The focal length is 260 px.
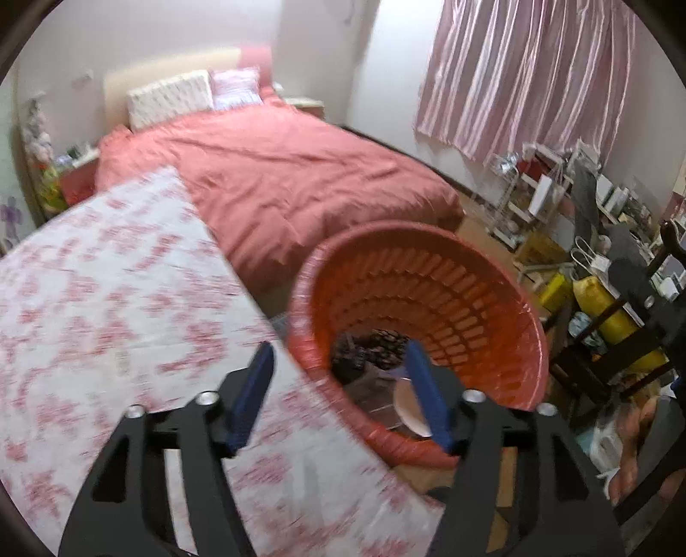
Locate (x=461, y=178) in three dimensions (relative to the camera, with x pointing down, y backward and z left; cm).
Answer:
(-93.7, -216.1, -111.2)

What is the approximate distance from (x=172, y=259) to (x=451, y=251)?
0.331m

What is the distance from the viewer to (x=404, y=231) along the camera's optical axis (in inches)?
12.66

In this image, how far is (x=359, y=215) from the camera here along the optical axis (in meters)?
0.775

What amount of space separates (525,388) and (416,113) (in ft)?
8.441

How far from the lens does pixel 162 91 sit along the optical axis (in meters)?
1.208

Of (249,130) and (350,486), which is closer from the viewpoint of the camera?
(350,486)

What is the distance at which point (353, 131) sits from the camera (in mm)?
2832

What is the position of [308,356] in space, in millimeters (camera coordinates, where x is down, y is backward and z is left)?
(56, -188, 25)

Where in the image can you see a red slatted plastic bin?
[472, 300]

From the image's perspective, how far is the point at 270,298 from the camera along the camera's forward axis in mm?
664

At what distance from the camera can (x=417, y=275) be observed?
0.370 metres

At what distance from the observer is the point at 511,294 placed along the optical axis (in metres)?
0.280

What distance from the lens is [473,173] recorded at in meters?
2.027

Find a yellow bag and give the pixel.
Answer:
(615, 327)

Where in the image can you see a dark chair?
[643, 343]

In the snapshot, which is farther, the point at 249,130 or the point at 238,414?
the point at 249,130

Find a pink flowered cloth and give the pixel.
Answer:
(107, 300)

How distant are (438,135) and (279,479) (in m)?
2.603

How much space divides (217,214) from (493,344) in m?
0.703

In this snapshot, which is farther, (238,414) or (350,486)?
(350,486)
